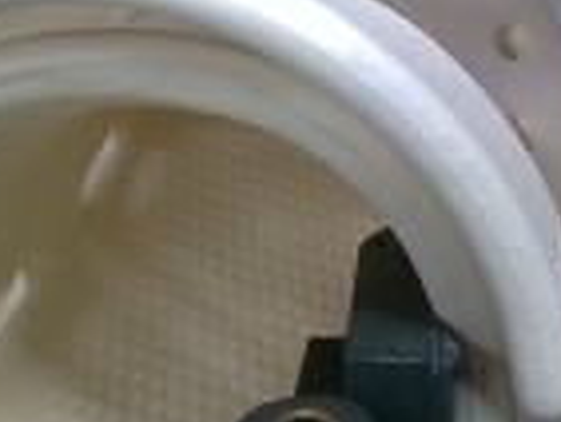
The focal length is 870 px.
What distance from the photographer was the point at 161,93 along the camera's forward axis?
0.287 feet

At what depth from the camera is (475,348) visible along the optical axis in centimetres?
7.9

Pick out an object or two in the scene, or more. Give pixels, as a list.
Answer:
- cream clog (89, 264)

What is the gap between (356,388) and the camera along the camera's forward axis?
75mm

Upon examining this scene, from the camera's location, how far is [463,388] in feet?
0.260

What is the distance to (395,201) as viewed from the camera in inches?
3.14

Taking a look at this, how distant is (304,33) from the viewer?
0.073m

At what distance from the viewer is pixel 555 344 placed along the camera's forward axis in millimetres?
71

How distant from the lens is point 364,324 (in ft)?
0.267
